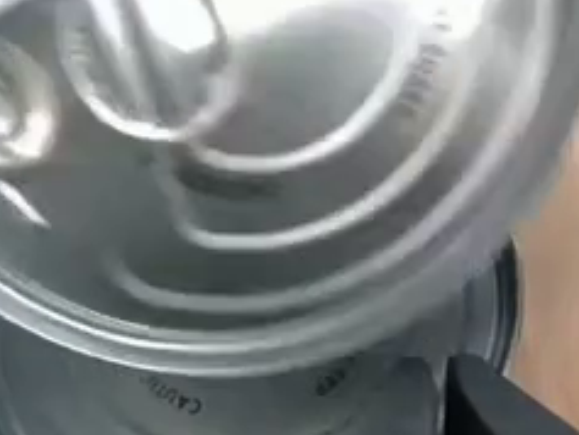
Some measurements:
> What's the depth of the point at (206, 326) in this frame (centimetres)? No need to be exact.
10cm
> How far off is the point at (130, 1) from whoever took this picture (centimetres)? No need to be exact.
9cm
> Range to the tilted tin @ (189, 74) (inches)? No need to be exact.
4in
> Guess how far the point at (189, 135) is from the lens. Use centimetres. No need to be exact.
9cm
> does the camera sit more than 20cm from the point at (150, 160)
no
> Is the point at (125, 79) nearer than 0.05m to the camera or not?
no
